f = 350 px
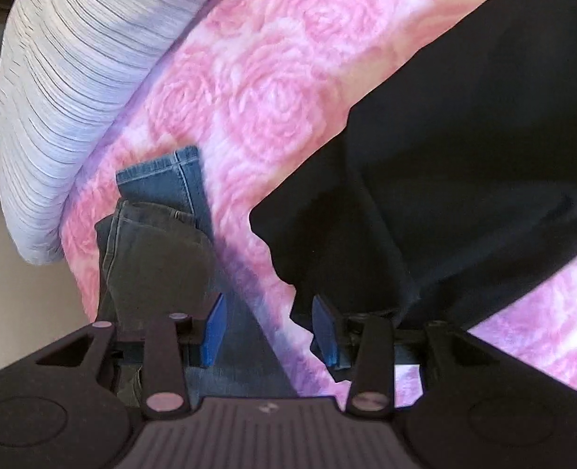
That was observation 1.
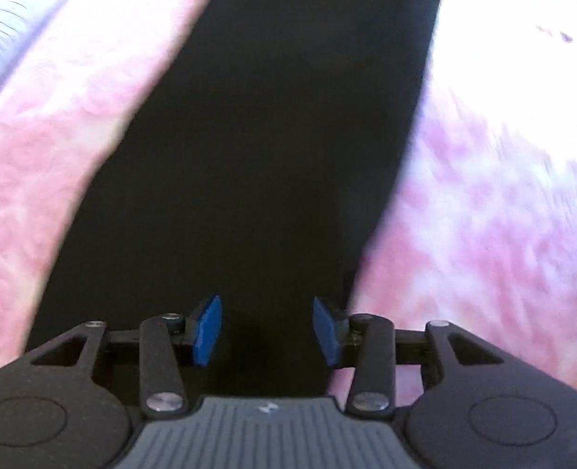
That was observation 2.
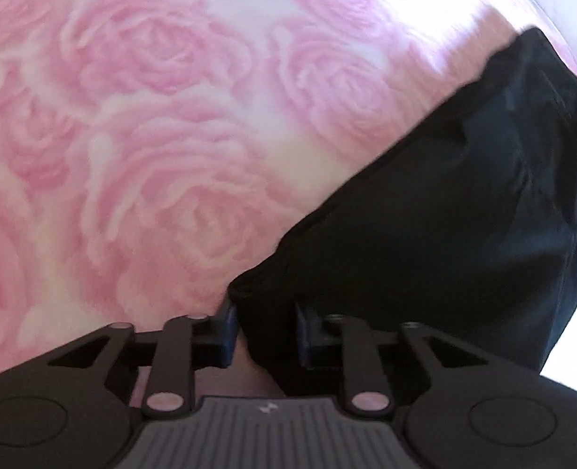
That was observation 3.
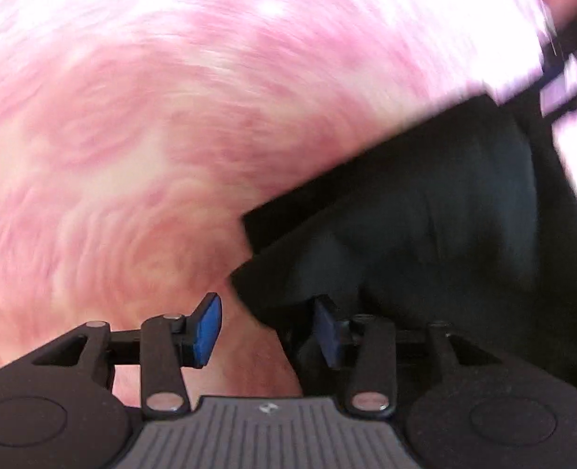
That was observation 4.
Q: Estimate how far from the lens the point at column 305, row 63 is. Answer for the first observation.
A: 281 mm
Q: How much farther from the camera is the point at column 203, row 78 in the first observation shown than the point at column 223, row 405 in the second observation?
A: 280 mm
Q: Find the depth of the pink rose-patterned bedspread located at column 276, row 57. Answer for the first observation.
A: 295 mm
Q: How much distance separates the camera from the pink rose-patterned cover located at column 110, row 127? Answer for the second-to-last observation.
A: 152 mm
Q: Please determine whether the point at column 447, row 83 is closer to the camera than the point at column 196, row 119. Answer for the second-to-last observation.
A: no
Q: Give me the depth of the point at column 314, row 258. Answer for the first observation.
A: 279 mm
